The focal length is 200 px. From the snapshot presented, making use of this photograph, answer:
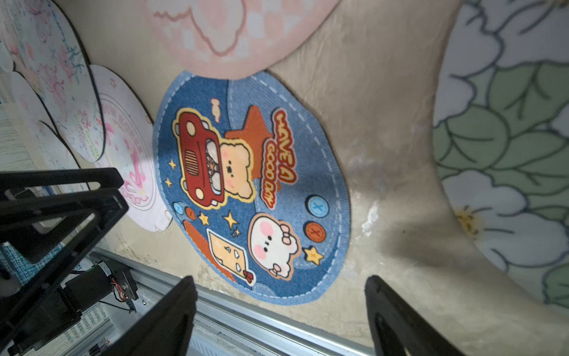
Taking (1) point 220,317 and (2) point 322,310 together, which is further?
(1) point 220,317

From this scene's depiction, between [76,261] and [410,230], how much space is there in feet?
0.606

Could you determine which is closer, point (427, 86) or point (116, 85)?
point (427, 86)

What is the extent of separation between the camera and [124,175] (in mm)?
247

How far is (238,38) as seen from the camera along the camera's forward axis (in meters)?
0.111

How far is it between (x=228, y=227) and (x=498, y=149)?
0.168 m

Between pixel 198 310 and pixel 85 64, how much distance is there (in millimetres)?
295

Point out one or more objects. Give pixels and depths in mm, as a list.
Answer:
- blue denim-print coaster (252,187): 144 mm

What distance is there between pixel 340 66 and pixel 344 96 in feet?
0.041

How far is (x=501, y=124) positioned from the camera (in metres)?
0.071

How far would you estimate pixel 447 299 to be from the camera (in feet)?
0.328

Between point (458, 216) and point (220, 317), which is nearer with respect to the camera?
point (458, 216)

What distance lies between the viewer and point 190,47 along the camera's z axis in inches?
5.09

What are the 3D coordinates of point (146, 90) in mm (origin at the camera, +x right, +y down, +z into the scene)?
(-114, -68, 169)

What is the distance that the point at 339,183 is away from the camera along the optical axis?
0.359 ft

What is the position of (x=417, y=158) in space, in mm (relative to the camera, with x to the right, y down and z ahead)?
(60, -8, 87)

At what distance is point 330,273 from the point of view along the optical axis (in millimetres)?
133

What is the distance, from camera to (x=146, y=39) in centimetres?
14.9
